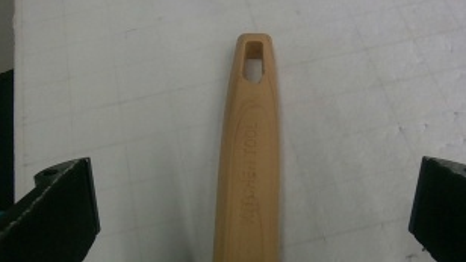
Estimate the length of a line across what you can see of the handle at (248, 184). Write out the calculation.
Physical size ~ 2.2 cm
Edge pixels: (218, 184), (280, 186)
Size in the image = sqrt((280 - 218)**2 + (186 - 184)**2) = 62 px
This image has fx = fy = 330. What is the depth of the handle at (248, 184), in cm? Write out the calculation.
Depth = focal length * physical size / size in the image = 330 * 2.2 / 62 = 11.7 cm
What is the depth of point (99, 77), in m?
0.16
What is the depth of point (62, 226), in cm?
7.9
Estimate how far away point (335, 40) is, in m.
0.16
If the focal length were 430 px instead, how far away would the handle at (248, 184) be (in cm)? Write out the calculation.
Depth = focal length * physical size / size in the image = 430 * 2.2 / 62 = 15.3 cm
